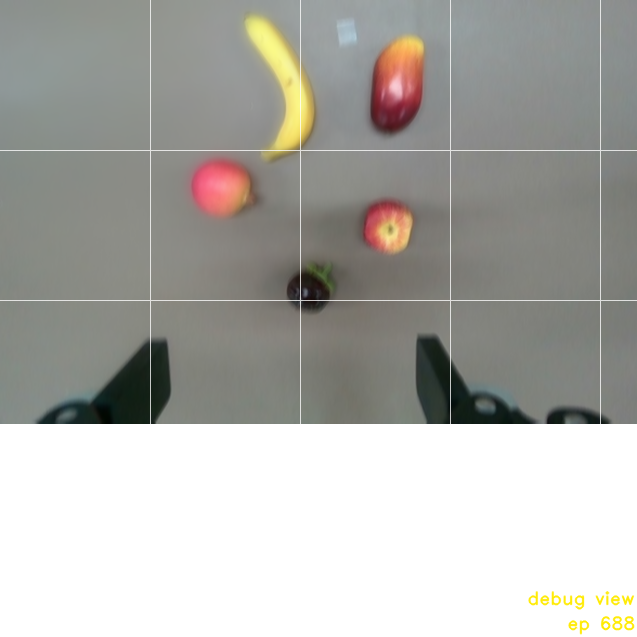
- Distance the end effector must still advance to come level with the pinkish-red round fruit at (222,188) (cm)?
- approximately 38.3 cm
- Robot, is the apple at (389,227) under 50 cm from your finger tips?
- yes
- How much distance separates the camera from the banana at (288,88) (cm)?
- approximately 54.4 cm
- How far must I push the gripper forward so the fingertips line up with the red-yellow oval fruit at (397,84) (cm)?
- approximately 36.0 cm
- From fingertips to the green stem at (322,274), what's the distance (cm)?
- approximately 43.5 cm
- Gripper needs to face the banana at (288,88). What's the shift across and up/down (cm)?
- 3.3 cm to the left, 16.0 cm up
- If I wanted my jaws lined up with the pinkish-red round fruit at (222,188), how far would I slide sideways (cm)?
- 11.9 cm to the left
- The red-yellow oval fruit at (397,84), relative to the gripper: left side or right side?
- right
